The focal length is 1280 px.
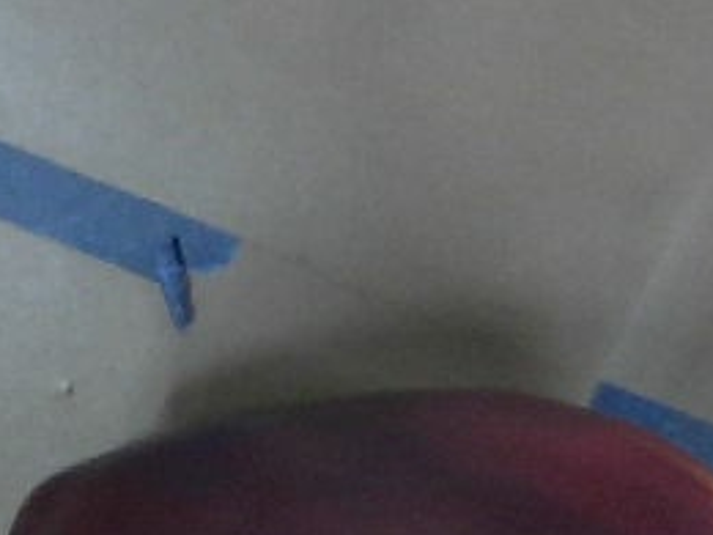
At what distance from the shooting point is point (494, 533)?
125 millimetres

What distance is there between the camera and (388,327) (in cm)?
16.8

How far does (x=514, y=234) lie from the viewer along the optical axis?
0.540ft

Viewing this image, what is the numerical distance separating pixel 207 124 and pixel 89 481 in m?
0.047

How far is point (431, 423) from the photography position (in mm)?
142

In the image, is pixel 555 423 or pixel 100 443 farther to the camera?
pixel 100 443

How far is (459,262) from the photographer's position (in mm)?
166

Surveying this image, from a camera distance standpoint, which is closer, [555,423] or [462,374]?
[555,423]

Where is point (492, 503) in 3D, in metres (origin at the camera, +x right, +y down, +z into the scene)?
(0.013, 0.023, 0.128)

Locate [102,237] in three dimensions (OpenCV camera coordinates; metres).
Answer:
(-0.033, -0.004, 0.164)

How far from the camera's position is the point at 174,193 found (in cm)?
16.3

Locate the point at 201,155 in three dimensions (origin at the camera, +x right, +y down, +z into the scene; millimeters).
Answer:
(-20, -14, 161)

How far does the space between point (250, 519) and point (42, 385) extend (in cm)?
5.4

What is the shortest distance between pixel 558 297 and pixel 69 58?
2.73 inches

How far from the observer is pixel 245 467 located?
135mm

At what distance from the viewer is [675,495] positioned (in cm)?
14.3

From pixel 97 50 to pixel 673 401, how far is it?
87 millimetres

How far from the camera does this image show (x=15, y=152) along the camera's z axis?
16.1 centimetres

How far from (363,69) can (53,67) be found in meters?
0.039
